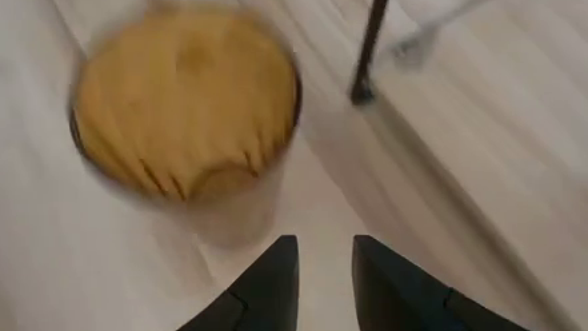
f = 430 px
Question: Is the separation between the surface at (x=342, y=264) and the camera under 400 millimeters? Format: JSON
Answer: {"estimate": true}

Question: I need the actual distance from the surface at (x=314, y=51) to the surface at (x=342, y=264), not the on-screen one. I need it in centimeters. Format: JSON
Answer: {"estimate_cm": 17.7}

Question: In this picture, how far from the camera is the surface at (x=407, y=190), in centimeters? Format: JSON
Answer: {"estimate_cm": 31.3}

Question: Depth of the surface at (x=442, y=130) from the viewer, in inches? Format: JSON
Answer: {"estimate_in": 11.3}

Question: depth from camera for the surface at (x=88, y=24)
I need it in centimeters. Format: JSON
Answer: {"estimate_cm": 36.3}

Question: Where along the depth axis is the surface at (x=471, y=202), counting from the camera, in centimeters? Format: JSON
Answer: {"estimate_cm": 27.0}

